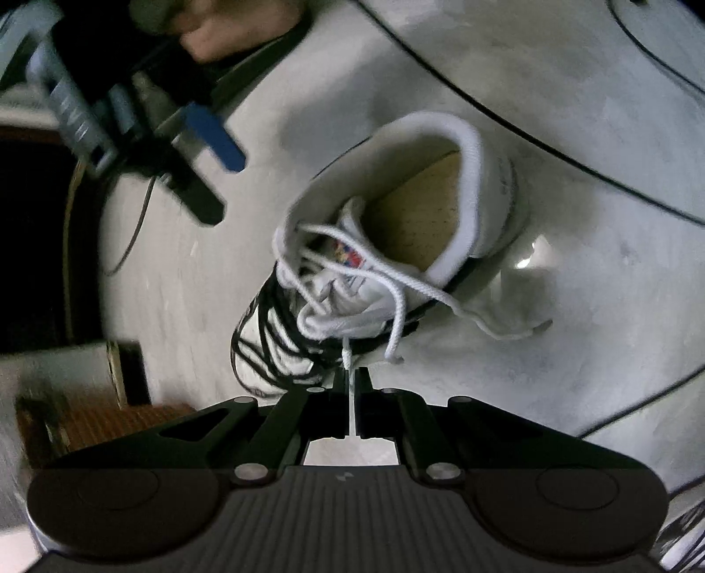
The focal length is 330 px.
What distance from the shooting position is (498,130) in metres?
0.208

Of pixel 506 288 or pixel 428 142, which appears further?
pixel 506 288

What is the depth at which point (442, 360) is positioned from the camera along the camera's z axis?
0.794ft

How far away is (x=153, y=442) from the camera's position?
0.064 meters

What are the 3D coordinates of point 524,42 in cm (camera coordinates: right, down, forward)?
(14.7, -21.2, 18.3)

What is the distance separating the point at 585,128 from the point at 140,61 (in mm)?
303

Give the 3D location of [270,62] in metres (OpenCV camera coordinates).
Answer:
(-0.093, -0.280, 0.314)

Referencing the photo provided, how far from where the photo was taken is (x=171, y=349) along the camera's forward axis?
1.479ft

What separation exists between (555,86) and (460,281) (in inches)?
7.39

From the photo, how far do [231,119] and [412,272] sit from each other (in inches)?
13.54

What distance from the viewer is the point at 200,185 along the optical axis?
0.149m

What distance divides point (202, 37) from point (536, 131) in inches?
13.43

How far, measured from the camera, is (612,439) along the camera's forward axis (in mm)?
170

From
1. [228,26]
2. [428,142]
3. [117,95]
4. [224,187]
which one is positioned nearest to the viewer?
[117,95]

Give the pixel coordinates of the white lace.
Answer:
(346, 356)

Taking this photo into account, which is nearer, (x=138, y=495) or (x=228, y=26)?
(x=138, y=495)

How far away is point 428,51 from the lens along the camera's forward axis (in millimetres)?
227

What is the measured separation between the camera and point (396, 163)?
186 millimetres
